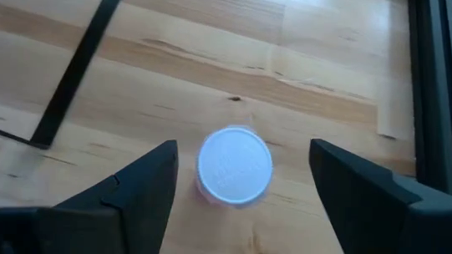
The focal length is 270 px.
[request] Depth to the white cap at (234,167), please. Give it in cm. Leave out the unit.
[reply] 9.4
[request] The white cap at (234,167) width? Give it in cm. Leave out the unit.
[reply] 2.7
